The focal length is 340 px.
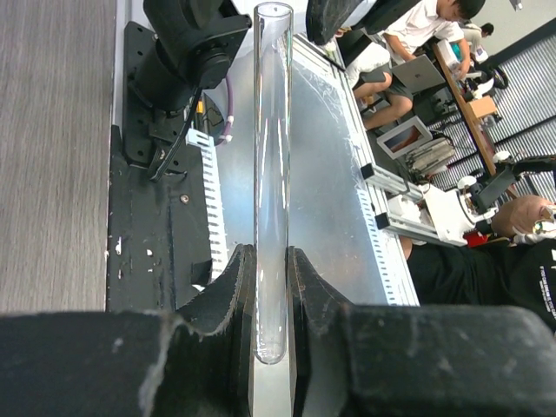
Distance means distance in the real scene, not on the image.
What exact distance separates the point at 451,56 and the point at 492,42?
1.109 metres

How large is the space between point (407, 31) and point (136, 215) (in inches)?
124.25

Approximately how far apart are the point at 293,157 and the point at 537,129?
356.9 cm

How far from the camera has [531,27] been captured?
3196 mm

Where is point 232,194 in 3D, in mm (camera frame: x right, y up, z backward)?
(-59, 21, -433)

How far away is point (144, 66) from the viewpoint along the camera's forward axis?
1.148 feet

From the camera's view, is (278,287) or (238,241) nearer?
(278,287)

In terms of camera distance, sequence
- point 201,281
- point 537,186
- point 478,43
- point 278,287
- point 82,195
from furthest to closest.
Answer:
1. point 478,43
2. point 537,186
3. point 201,281
4. point 82,195
5. point 278,287

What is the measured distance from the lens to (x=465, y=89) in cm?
269.4

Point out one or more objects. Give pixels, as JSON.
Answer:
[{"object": "clear glass tube", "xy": [271, 156]}]

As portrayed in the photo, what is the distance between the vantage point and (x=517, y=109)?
3.256 m

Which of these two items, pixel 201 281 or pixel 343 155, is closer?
pixel 201 281

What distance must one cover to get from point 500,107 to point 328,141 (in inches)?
137.98

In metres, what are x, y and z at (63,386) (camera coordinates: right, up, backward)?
(-0.019, -0.015, -0.029)

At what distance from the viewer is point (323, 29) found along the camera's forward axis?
0.115 metres

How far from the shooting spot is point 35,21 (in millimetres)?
333

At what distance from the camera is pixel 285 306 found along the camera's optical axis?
0.488 ft

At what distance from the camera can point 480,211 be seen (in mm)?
846
